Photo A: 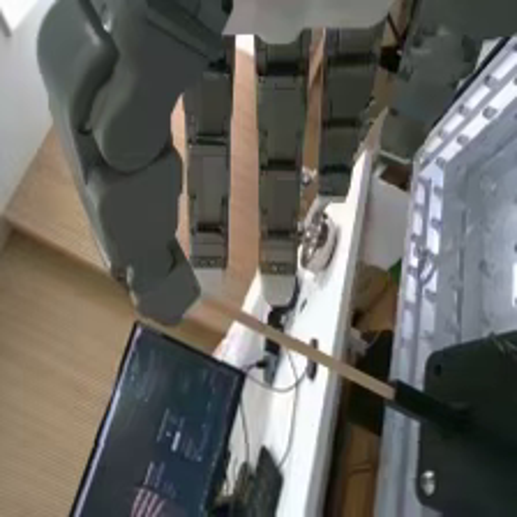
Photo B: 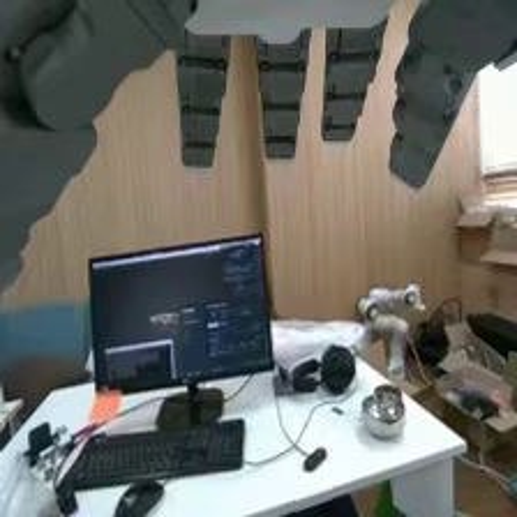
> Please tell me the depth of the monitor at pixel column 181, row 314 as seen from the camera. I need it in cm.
97.5
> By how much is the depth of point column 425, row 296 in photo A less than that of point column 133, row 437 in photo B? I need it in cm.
62.7
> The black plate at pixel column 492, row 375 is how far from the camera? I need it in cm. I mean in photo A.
15.4
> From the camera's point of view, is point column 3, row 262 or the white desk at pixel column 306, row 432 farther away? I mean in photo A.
point column 3, row 262
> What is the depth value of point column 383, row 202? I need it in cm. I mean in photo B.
292.1
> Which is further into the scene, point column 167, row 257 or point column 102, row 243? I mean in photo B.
point column 102, row 243
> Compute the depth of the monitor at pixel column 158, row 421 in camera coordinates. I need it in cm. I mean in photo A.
81.0
